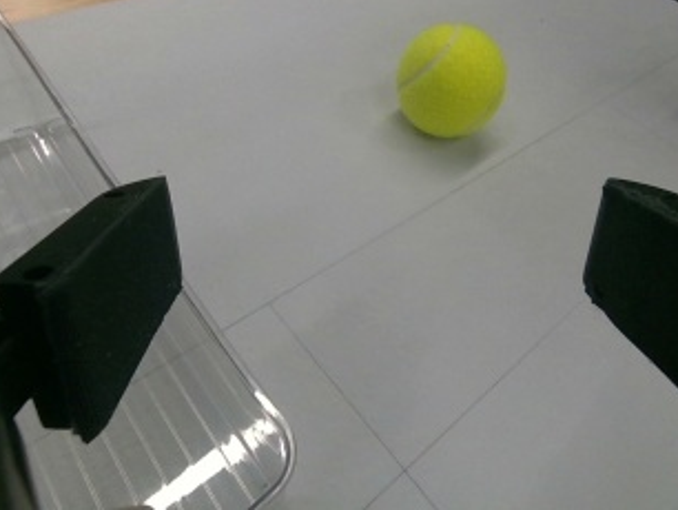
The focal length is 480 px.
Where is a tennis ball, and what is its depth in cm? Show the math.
Position in the image: (450, 69)
Edge pixels: (452, 25), (452, 136)
Span in pixels = 136 - 25 = 111 px
True span ~ 6.2 cm
Distance = focal length * true span / span in pixels = 480 * 6.2 / 111 = 26.8 cm
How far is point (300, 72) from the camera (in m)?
0.342
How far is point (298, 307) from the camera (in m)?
0.223
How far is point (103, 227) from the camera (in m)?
0.076
